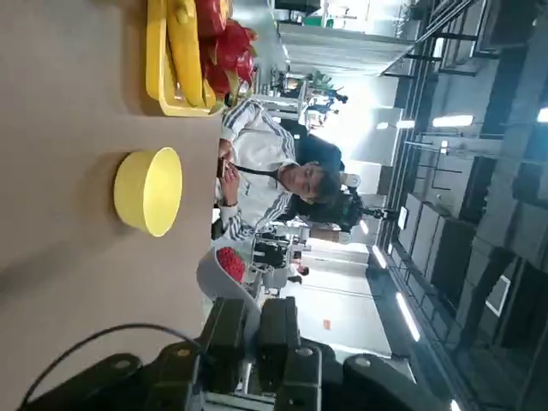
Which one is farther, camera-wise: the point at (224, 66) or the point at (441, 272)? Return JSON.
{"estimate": "point at (441, 272)"}
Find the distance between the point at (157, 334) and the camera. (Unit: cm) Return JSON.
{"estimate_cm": 60.9}
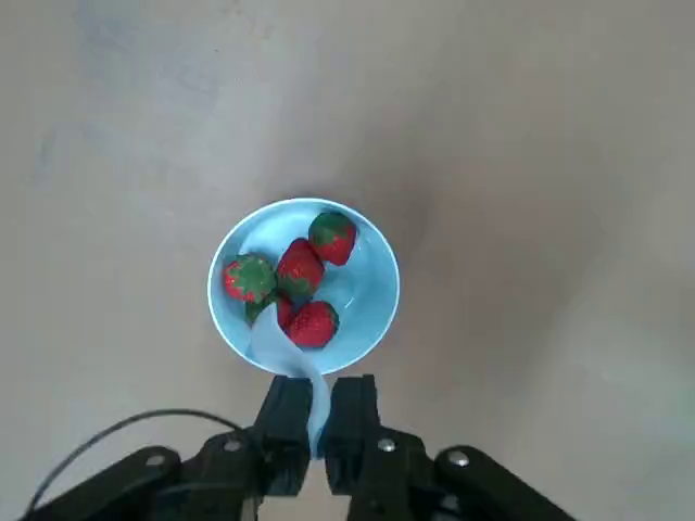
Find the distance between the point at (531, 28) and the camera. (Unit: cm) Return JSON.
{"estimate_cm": 28.8}
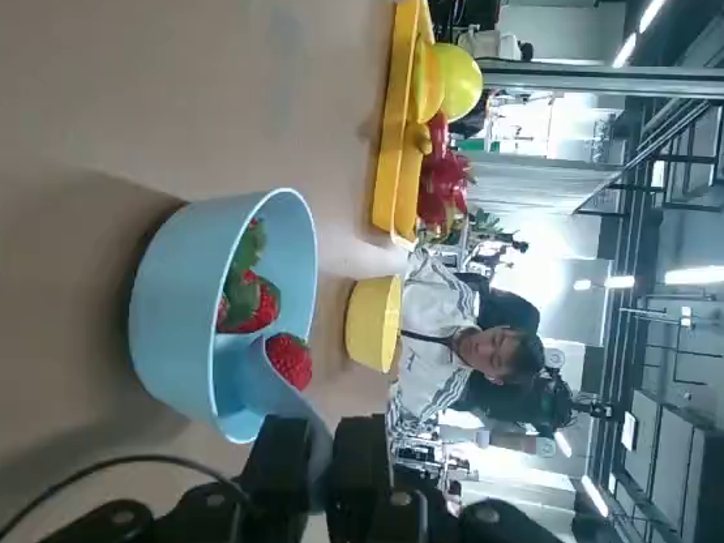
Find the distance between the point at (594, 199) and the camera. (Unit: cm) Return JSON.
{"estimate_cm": 614.6}
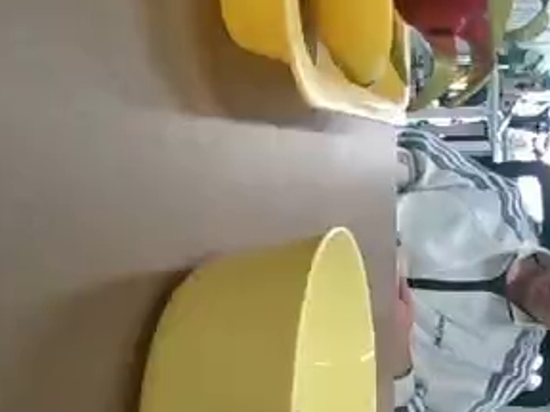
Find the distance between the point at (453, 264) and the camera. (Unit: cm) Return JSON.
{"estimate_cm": 126.6}
